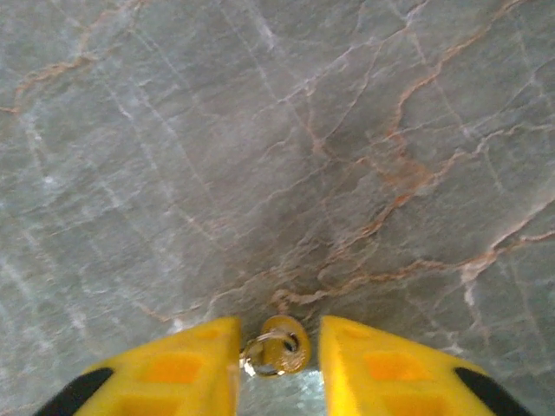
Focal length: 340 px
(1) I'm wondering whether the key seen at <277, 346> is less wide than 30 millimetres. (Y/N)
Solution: Y
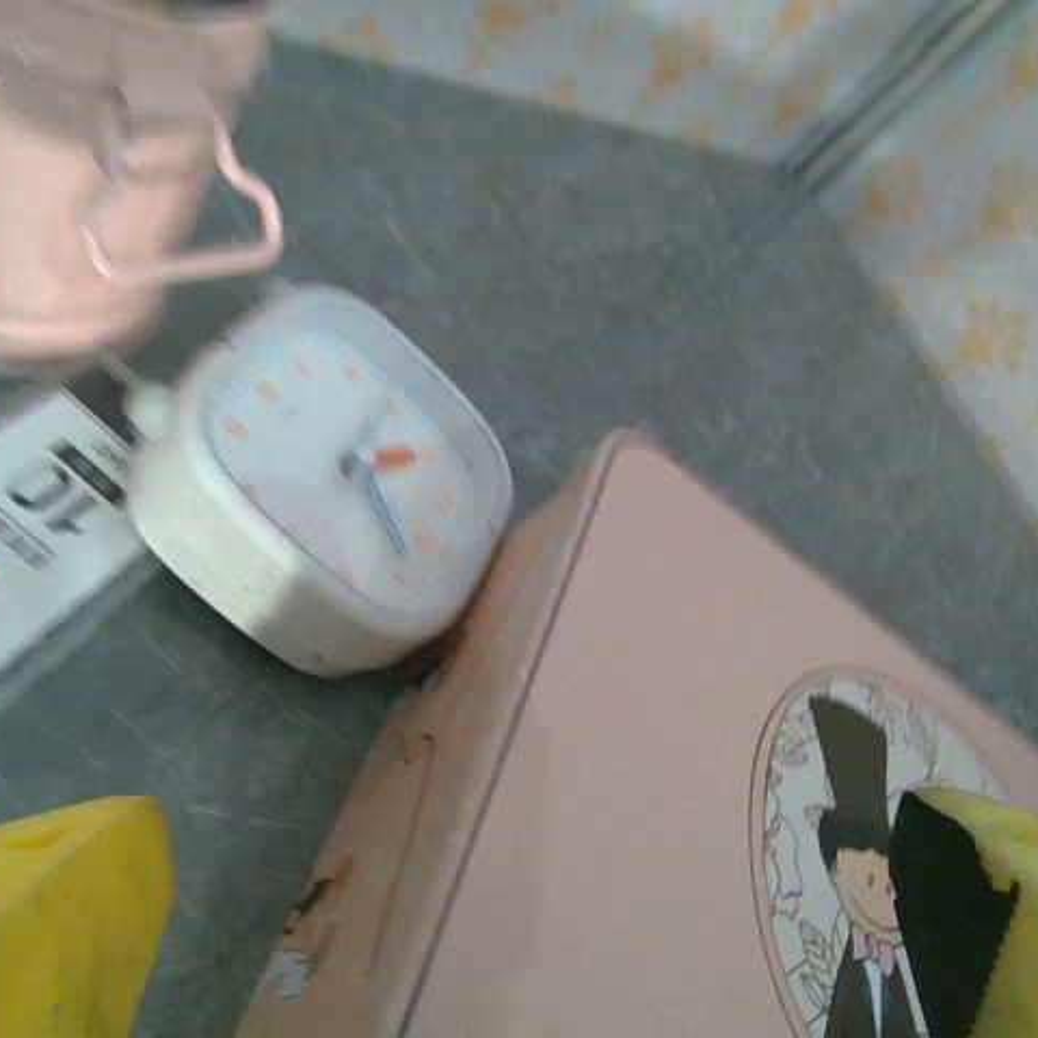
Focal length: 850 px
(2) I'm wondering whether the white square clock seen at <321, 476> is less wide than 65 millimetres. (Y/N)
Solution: N
